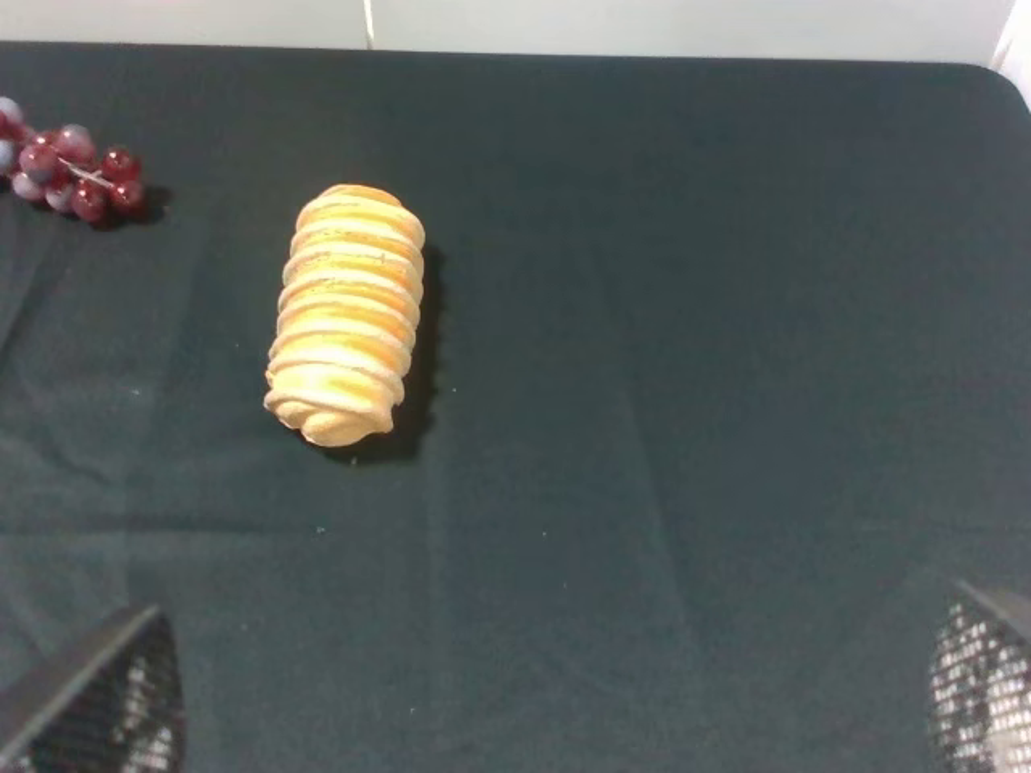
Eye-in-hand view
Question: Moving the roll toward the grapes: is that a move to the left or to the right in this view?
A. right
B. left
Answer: B

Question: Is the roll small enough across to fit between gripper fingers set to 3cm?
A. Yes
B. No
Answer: B

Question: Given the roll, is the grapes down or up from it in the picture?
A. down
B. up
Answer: B

